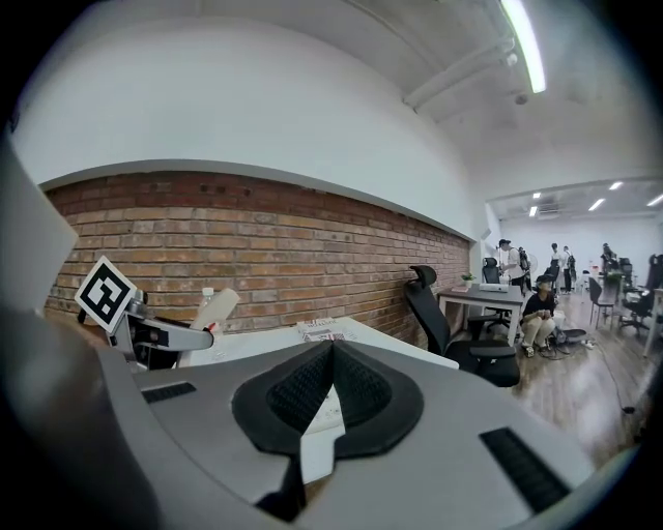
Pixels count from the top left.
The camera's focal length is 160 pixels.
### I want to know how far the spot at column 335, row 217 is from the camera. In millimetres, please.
Depth: 847mm.

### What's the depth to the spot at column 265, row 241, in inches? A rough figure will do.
About 26in from the camera.

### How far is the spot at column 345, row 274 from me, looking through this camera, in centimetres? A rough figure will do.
87cm, roughly.

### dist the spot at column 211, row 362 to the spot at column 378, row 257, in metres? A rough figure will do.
They're about 1.00m apart.

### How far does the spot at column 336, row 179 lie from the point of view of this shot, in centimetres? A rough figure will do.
Depth: 69cm.

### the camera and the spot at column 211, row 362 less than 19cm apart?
Nope

